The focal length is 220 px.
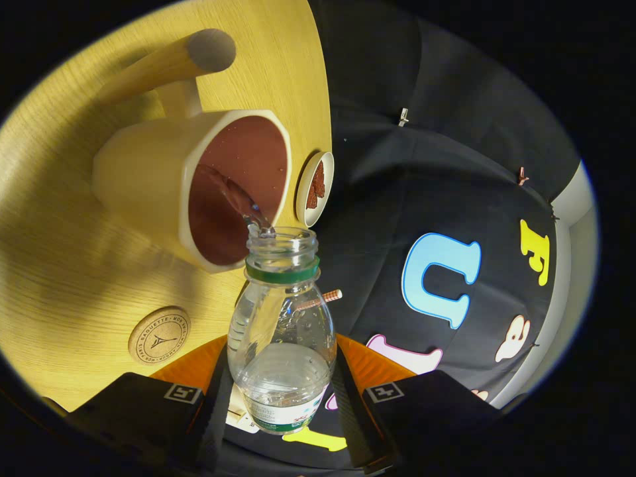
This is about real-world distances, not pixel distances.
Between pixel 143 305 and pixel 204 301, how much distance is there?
0.10 metres

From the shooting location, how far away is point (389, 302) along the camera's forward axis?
604mm

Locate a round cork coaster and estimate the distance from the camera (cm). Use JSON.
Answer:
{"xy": [159, 335], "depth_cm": 16.0}

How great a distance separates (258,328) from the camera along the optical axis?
90 mm

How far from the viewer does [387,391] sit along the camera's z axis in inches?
2.54

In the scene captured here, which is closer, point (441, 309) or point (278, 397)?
point (278, 397)

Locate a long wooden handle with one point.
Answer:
(167, 63)

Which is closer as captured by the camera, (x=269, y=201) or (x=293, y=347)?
(x=293, y=347)

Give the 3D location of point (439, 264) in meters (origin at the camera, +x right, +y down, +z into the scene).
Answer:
(0.404, 0.092, 0.632)

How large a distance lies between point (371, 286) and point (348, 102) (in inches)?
34.11

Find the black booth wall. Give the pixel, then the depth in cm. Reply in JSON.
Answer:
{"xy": [453, 185], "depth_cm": 75.5}

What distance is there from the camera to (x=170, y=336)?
0.580 feet

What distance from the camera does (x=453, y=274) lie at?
616 mm

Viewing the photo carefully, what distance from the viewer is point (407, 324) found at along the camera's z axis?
57.2cm

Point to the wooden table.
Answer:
(55, 252)

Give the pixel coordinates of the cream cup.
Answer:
(201,185)

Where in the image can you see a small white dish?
[315, 187]

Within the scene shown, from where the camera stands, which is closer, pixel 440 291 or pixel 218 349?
pixel 218 349

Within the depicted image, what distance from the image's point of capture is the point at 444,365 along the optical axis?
507 millimetres

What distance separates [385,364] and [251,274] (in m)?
0.09

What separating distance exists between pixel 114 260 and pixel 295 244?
140mm

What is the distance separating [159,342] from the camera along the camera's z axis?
15.9cm

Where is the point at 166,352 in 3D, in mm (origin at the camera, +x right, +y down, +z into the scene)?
(-169, 152, 171)
